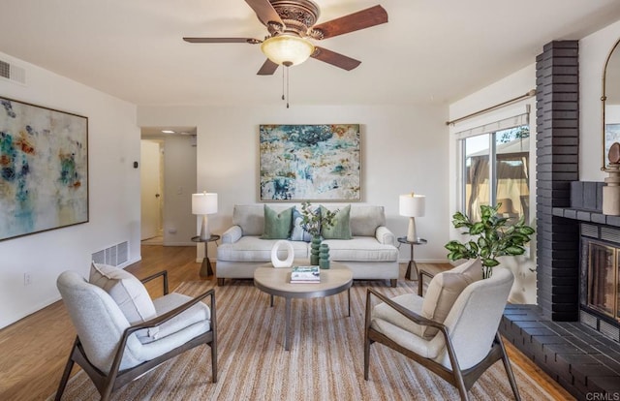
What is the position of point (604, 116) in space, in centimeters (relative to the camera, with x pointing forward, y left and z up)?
(234, -221, 63)

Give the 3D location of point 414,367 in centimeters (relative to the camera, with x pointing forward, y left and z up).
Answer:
(220, -74, -118)

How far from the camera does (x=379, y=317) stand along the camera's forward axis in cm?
209

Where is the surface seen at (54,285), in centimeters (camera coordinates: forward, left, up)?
(336, 276, -92)

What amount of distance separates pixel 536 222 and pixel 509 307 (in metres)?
0.81

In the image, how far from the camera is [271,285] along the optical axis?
8.36 feet

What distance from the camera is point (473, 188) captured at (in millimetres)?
4340

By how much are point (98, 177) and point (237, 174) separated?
5.96 ft

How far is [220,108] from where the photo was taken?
15.8 feet

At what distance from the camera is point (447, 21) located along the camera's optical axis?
7.32 ft

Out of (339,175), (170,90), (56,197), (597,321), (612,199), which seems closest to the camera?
(612,199)

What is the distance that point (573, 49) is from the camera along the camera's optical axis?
8.35ft

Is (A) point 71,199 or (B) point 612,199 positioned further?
(A) point 71,199

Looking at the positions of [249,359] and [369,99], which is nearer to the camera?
[249,359]

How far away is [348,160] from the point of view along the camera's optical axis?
479 centimetres

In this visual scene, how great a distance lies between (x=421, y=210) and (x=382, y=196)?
873 mm

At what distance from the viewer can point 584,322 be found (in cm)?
248

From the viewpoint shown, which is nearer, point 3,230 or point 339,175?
point 3,230

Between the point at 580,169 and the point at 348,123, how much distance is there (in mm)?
2942

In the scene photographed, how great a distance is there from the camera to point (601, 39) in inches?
93.7

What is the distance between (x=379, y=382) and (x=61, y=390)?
75.3 inches

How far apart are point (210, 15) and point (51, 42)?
1.50 m

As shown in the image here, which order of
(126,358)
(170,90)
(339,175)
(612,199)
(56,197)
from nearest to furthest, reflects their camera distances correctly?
(126,358) < (612,199) < (56,197) < (170,90) < (339,175)
